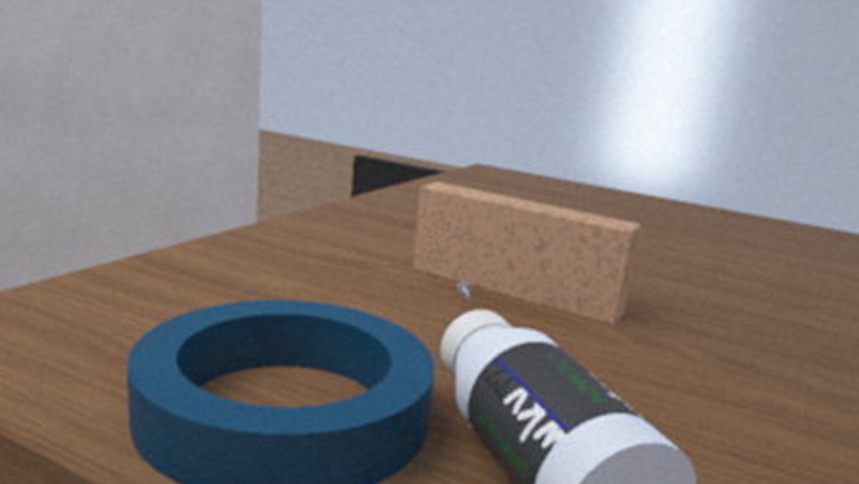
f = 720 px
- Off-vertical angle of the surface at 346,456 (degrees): 0°
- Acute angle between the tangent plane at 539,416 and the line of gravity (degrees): 43°
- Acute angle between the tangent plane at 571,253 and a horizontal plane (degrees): 90°
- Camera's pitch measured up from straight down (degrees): 74°
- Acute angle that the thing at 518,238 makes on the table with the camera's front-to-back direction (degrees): 62°
